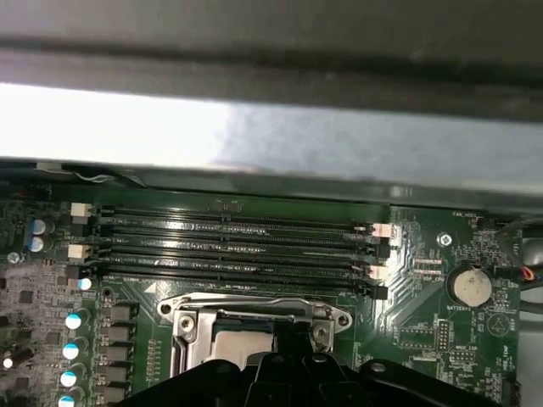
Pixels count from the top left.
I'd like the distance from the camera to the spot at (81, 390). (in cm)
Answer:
I'd estimate 17.5 cm.
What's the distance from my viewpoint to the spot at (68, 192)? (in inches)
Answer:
Depth: 7.0 in.
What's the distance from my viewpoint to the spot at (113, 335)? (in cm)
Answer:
16.9 cm or so.
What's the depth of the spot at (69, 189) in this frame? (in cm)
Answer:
Roughly 17.9 cm from the viewpoint.
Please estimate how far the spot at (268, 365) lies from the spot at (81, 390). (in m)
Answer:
I'd say 0.126 m.
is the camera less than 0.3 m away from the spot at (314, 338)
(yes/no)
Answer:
yes
